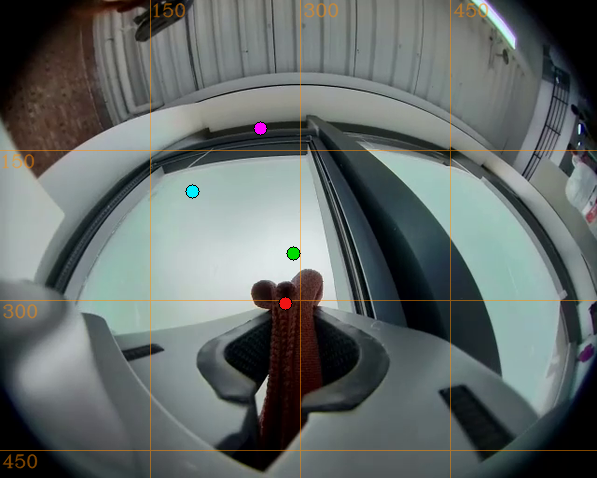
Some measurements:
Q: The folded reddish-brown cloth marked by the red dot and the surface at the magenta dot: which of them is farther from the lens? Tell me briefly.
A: The surface at the magenta dot, I'd say.
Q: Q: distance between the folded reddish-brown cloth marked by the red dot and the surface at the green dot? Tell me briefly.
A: Approximately 185 millimetres.
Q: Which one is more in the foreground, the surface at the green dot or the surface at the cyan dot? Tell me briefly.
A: That would be the surface at the green dot.
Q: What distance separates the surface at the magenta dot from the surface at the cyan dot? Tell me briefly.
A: Around 959 millimetres, point to point.
